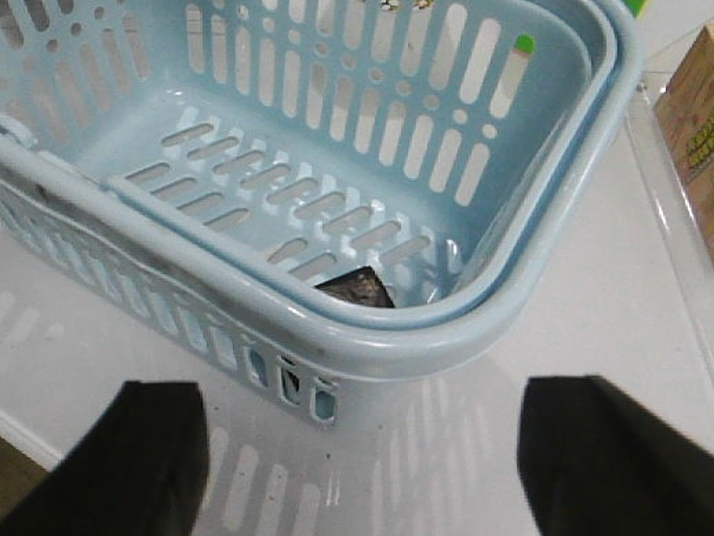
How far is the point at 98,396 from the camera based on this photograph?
1.237ft

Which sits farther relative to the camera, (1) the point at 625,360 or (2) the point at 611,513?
(1) the point at 625,360

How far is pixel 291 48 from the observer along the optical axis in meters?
0.415

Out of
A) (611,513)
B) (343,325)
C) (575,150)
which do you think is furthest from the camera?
(575,150)

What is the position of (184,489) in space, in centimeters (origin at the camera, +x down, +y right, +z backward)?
(3.1, -2.4, -9.7)

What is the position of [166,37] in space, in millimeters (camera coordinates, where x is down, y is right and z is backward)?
(-154, -128, -450)

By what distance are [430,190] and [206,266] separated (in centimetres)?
25.0

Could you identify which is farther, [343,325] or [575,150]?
[575,150]

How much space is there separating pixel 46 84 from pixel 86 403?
183 mm

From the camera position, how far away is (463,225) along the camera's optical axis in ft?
1.440

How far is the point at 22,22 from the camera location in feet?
1.168

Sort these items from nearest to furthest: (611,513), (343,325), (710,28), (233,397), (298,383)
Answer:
1. (611,513)
2. (343,325)
3. (298,383)
4. (233,397)
5. (710,28)

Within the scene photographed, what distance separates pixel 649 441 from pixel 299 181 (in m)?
0.392

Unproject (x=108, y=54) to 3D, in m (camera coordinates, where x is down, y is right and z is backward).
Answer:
(-0.134, -0.156, -0.423)

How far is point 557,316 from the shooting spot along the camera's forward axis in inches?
17.11

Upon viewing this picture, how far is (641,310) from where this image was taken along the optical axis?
0.443m

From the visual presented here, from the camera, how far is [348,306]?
0.684ft

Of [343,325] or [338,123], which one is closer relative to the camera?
[343,325]

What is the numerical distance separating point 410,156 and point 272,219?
9.8 cm

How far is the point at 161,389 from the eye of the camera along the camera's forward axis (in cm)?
10.7

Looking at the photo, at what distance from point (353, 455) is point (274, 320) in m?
0.189

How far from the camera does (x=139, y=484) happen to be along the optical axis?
0.085 m

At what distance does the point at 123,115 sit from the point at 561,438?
1.420 ft
